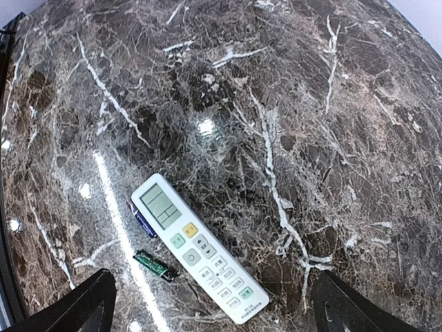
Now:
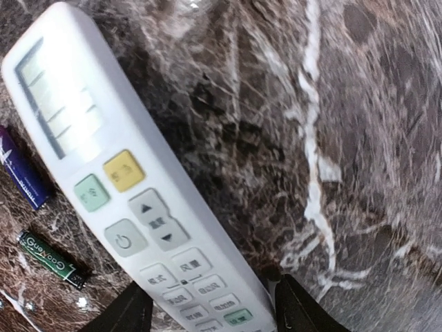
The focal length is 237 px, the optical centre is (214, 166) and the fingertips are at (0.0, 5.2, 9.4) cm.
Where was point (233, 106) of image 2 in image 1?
[243, 184]
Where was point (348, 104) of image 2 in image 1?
[288, 176]
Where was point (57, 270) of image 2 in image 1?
[158, 269]
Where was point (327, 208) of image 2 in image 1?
[290, 221]
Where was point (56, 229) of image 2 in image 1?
[159, 248]
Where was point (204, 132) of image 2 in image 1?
[233, 195]
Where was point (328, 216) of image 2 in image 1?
[292, 225]
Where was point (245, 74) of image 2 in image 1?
[245, 172]
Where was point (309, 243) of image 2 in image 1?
[287, 240]
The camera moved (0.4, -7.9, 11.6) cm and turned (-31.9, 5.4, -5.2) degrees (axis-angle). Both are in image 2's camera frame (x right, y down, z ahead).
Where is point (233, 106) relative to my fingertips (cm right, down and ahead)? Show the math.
Same point in image 1: (243, 184)
Lens distortion: small
With the camera's turn undone = (243, 184) rotated by (31.9, -5.4, 5.2) degrees = (227, 45)
Parallax in y = 45 − 106 = -61 px
Pixels from centre = 45 − 166 = -121 px
Depth = (focal length × move down − pixels from centre × move ahead) ÷ parallax = (237 × (-7.9) − (-121) × 11.6) ÷ (-61) = (-1872.3 − (-1403.6)) ÷ (-61) = -468.7 ÷ (-61) = 7.7 cm
Right of the camera = (x − centre x) × depth ÷ focal length = (233 − 214) × 7.7 ÷ 237 = 0.6 cm
Down from the camera = (y − centre y) × depth ÷ focal length = (106 − 166) × 7.7 ÷ 237 = -1.9 cm
From the fingertips = (right, down, depth) − fingertips = (0.6, -1.9, 7.7) − (0.0, 5.2, 9.4) = (0.6, -7.1, -1.7) cm
Between the fingers? no
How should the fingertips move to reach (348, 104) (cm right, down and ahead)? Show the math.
Same point in image 1: (288, 176)
Lens distortion: too large to triangulate
Depth ≈ 7.6 cm
Right of the camera ≈ 4.9 cm
Down from the camera ≈ -2.3 cm
From the fingertips = (right, down, depth) − fingertips = (4.9, -2.3, 7.6) − (0.0, 5.2, 9.4) = (4.9, -7.5, -1.8) cm
Between the fingers? no
